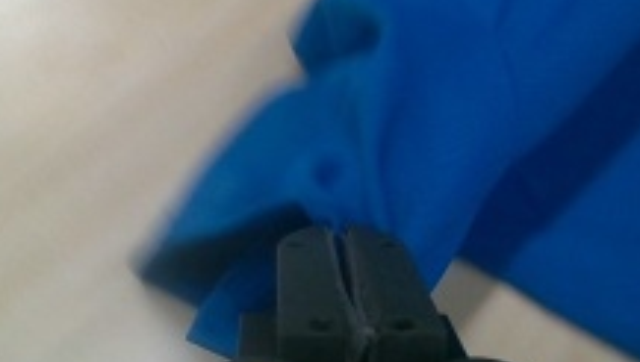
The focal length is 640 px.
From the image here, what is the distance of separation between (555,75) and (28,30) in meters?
0.168

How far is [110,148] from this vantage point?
19.2cm

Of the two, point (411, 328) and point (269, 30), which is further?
point (269, 30)

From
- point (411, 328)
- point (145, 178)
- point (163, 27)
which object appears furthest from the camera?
point (163, 27)

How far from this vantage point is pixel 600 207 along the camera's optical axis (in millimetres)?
201

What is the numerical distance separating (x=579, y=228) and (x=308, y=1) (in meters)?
0.120

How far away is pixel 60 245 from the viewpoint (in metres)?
0.173

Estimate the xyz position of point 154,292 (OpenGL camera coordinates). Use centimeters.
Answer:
(-4.5, -3.0, -16.9)

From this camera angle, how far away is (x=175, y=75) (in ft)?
0.690

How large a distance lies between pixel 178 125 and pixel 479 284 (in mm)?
102

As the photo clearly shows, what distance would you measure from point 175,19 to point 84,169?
67mm

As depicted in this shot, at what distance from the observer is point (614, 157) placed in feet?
0.696

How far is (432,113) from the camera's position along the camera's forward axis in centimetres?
16.7

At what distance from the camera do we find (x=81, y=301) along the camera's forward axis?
0.540ft

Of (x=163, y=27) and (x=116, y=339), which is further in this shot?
(x=163, y=27)

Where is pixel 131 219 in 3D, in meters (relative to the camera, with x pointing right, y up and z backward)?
(-0.054, -0.011, -0.180)

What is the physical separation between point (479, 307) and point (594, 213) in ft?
0.164

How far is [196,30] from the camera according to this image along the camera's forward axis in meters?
0.222

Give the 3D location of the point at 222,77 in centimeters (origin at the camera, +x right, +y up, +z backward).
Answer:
(-3.2, 3.3, -21.2)

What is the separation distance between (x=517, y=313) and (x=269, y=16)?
0.129 meters

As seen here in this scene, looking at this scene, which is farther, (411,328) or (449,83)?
(449,83)

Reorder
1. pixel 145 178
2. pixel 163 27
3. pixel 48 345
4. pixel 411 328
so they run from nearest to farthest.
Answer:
pixel 411 328 → pixel 48 345 → pixel 145 178 → pixel 163 27

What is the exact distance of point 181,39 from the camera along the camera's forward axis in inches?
8.63
